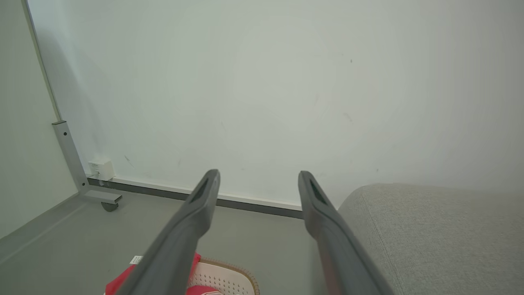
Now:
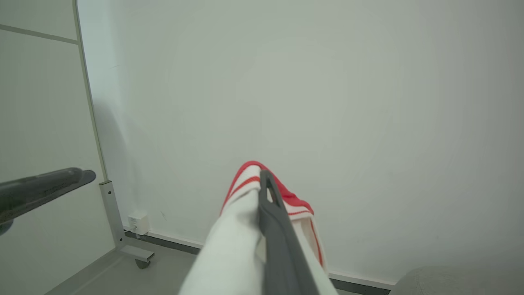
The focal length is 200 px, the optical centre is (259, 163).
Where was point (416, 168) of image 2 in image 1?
[370, 110]
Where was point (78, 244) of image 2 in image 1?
[36, 187]
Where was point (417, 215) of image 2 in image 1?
[367, 152]
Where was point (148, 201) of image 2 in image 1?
[110, 145]
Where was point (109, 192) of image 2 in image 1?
[65, 133]
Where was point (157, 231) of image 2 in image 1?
[123, 177]
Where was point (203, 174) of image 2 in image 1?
[170, 115]
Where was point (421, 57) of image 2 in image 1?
out of view
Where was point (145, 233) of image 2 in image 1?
[110, 179]
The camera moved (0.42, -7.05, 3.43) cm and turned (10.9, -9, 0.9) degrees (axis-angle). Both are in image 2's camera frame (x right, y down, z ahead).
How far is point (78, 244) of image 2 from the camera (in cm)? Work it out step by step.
In image 1: (36, 187)
Lens distortion: too large to triangulate
Depth ~ 71.5 cm
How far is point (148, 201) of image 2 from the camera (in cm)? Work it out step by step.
In image 1: (110, 145)
Lens distortion: small
Without the rotation = (110, 145) rotated by (-10.9, 9, -0.9) degrees = (154, 185)
Disparity in y = 185 - 201 = -16 px
Pixels from centre = 185 - 163 = 22 px
Depth = (focal length * move down - pixels from centre * move ahead) / disparity = (200 * (-7.05) - 22 * 3.43) / (-16) = (-1410 - 75.46) / (-16) = -1485.46 / (-16) = 92.8 cm
